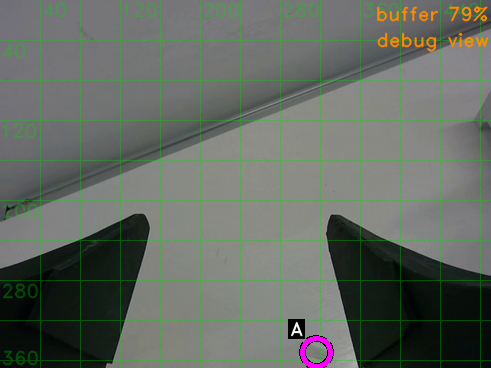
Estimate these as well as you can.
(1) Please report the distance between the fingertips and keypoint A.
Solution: 0.239 metres
